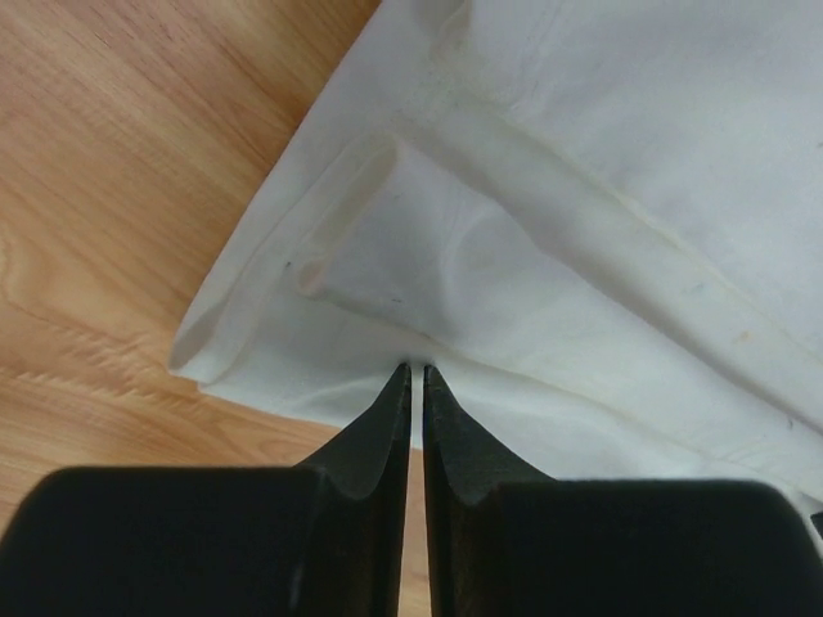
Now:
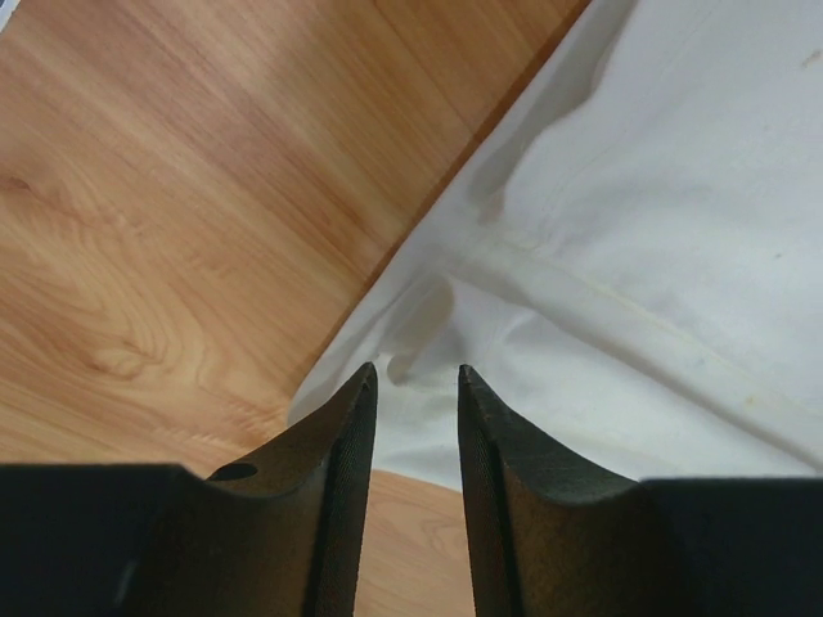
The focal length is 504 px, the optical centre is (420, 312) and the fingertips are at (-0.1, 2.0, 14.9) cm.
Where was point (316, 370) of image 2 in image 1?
[203, 291]
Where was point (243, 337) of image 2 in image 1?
[65, 231]
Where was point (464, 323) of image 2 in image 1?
[410, 217]
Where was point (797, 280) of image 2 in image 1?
out of view
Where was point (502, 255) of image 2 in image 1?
[465, 113]
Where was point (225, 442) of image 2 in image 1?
[70, 383]
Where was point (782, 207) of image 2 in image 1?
out of view
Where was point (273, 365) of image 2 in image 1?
[122, 277]
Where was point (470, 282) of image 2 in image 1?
[421, 150]
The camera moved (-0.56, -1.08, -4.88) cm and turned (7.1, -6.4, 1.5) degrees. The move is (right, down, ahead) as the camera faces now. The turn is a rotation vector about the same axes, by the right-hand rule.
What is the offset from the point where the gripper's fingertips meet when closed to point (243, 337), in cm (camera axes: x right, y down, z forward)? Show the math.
Match in image 1: (65, 231)
Lens distortion: small
Corrected for the turn = (65, 231) rotated by (-7.1, 6.4, -1.5) degrees = (146, 305)
Shift in x = 146 - 243 = -97 px
Pixels from centre = 146 - 420 = -274 px
Depth = (focal length * move right - pixels from centre * move ahead) / shift = (504 * (-0.56) - (-274) * (-4.88)) / (-97) = (-282.24 - 1337.12) / (-97) = -1619.36 / (-97) = 16.7 cm
Right of the camera = (x - centre x) * depth / focal length = (243 - 420) * 16.7 / 504 = -5.9 cm
Down from the camera = (y - centre y) * depth / focal length = (337 - 312) * 16.7 / 504 = 0.8 cm
Offset = (right, down, depth) - fingertips = (-5.9, 0.8, 16.7) - (-0.1, 2.0, 14.9) = (-5.8, -1.2, 1.8) cm
Is that point where the fingertips would close? no
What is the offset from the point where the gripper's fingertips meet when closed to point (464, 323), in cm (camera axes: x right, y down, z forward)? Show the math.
Match in image 1: (410, 217)
Lens distortion: small
Corrected for the turn = (410, 217) rotated by (-7.1, 6.4, -1.5) degrees = (465, 280)
Shift in y = 280 - 323 = -43 px
Pixels from centre = 280 - 312 = -32 px
Depth = (focal length * move down - pixels from centre * move ahead) / shift = (504 * (-1.08) - (-32) * (-4.88)) / (-43) = (-544.32 - 156.16) / (-43) = -700.48 / (-43) = 16.3 cm
Right of the camera = (x - centre x) * depth / focal length = (464 - 420) * 16.3 / 504 = 1.4 cm
Down from the camera = (y - centre y) * depth / focal length = (323 - 312) * 16.3 / 504 = 0.4 cm
Offset = (right, down, depth) - fingertips = (1.4, 0.4, 16.3) - (-0.1, 2.0, 14.9) = (1.5, -1.6, 1.4) cm
Is that point where the fingertips would close? no
